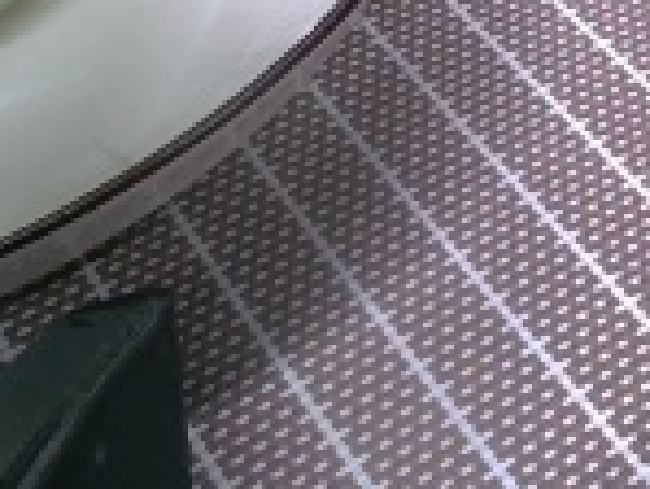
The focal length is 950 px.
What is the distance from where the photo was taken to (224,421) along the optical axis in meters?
0.11

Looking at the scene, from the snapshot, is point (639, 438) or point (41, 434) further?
point (639, 438)

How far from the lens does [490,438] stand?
0.344 feet

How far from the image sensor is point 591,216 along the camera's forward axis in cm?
11.9

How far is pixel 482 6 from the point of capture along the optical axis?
0.461 feet

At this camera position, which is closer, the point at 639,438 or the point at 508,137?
the point at 639,438

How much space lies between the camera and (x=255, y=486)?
10.4 cm

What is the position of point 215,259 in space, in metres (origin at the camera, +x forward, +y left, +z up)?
(0.121, 0.013, -0.002)

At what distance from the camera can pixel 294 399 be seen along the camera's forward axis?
0.11 metres

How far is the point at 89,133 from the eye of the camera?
12.9 cm

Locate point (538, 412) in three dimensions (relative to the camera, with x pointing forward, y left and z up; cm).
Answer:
(10.6, -2.5, -1.9)

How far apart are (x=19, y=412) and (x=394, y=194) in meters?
0.06

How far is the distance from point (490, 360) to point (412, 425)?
0.01 m

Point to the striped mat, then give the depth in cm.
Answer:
[547, 307], 11.3 cm

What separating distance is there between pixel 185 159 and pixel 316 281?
3.1 cm

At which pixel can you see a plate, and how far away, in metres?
[154, 159], 0.088 metres

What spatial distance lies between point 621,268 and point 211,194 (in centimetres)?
5.4

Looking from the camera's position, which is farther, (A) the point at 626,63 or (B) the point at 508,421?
(A) the point at 626,63

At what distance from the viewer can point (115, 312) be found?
86mm
